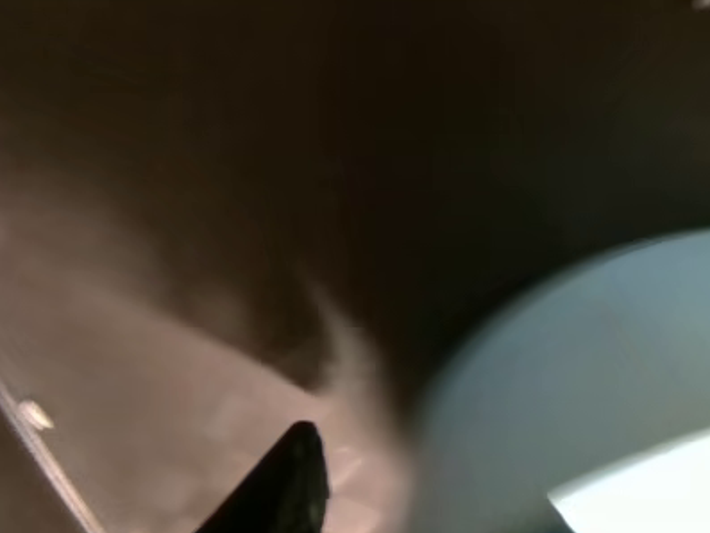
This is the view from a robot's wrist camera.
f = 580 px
- sensor-to-spot at pixel 365,494 distance (centimeters): 11.4
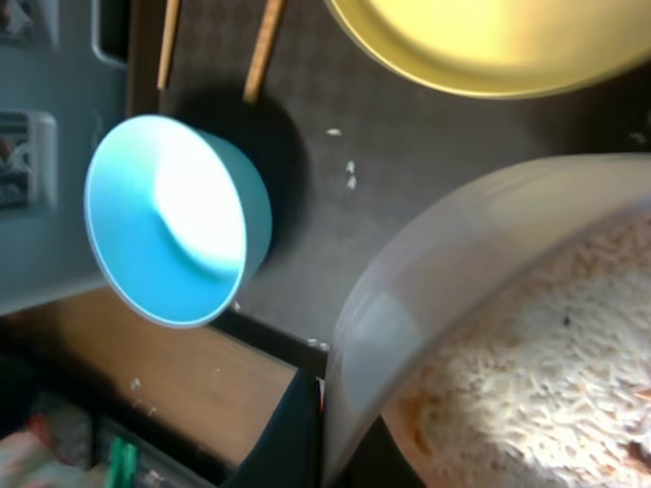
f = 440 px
- sensor-to-spot at pixel 175,143 distance (centimeters): 26.3
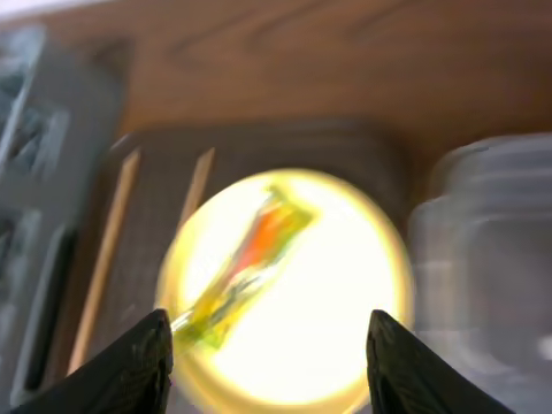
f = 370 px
- sensor-to-spot at pixel 260,171 distance (centimeters): 32.4
